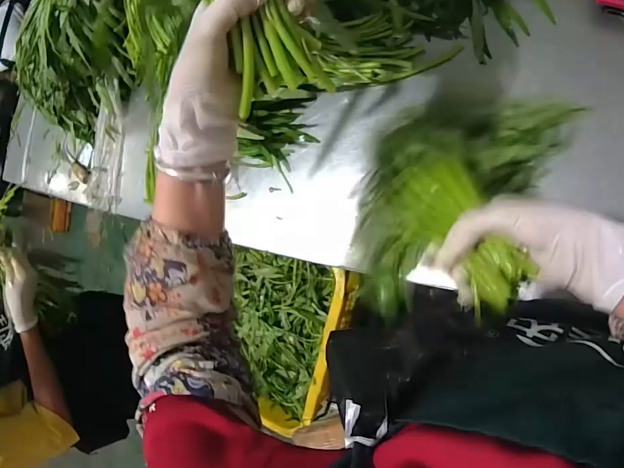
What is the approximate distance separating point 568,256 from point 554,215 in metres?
0.029

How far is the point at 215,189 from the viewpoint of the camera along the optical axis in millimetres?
301

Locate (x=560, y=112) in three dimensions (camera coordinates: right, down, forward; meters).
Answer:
(0.279, -0.143, 0.395)

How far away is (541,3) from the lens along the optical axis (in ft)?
1.353

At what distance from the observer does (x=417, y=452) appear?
18.8cm

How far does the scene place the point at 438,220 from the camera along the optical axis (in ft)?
0.985

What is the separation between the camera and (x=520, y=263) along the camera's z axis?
25.9cm

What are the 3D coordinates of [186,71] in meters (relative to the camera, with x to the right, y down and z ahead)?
(-0.086, -0.102, 0.246)

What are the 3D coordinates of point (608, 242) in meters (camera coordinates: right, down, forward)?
(0.186, 0.007, 0.212)

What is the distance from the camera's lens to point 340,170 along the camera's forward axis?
526mm

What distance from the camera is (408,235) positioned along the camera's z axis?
334 millimetres

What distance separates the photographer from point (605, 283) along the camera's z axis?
8.55 inches

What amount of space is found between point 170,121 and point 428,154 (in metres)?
0.207

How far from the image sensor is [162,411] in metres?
0.258
